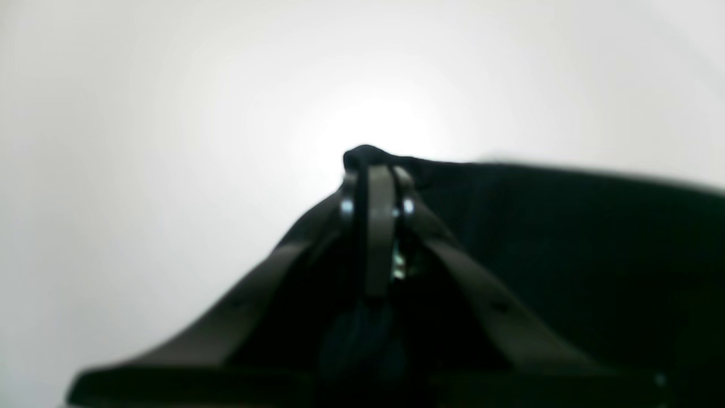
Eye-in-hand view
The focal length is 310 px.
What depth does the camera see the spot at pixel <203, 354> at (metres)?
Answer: The depth of the spot at pixel <203, 354> is 0.050 metres.
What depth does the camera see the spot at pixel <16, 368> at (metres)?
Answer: The depth of the spot at pixel <16, 368> is 0.143 metres.
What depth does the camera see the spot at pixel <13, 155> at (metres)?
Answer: The depth of the spot at pixel <13, 155> is 0.148 metres.
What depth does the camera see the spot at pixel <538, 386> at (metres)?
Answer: The depth of the spot at pixel <538, 386> is 0.041 metres.
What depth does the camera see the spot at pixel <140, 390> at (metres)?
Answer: The depth of the spot at pixel <140, 390> is 0.039 metres.
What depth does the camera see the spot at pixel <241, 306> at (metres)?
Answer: The depth of the spot at pixel <241, 306> is 0.061 metres.
